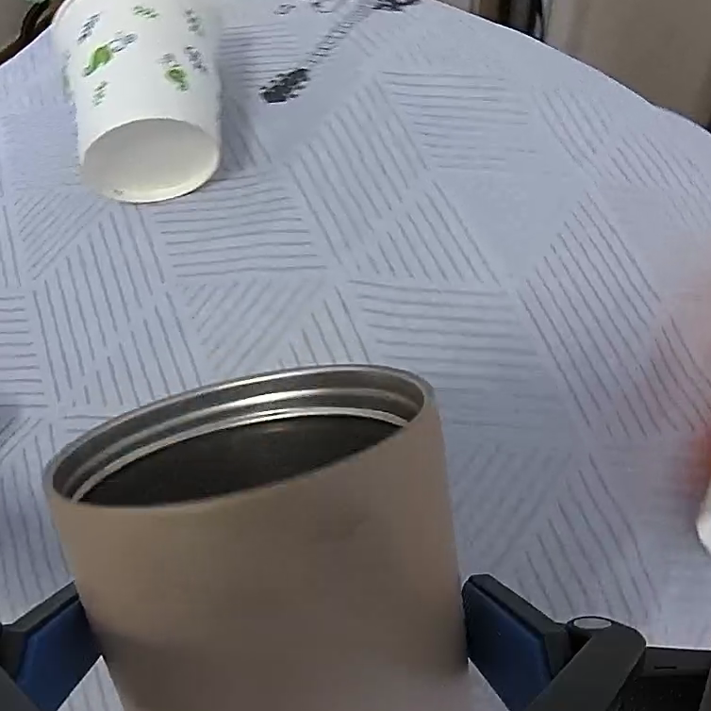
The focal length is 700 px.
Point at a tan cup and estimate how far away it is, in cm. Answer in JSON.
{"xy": [261, 529], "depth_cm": 9.5}
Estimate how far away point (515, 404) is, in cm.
21.5
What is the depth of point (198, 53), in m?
0.233
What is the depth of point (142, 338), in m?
0.245
